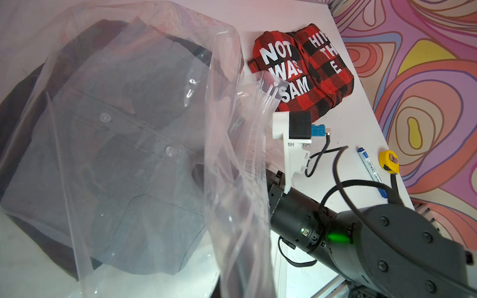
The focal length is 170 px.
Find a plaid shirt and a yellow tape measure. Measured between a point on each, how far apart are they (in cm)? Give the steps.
Plaid shirt: pixel (317, 71), depth ~ 47.0 cm
Yellow tape measure: pixel (388, 157), depth ~ 48.7 cm
Offset in the image plane ~ 31.5 cm
Depth offset = 48.7 - 47.0 = 1.7 cm
Total distance = sqrt(offset in the image plane**2 + depth offset**2) = sqrt(31.5**2 + 1.7**2) = 31.5 cm
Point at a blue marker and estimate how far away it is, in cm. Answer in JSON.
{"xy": [361, 151], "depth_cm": 46.6}
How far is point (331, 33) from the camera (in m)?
0.59
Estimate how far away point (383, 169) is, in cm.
49.5
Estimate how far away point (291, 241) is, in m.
0.20
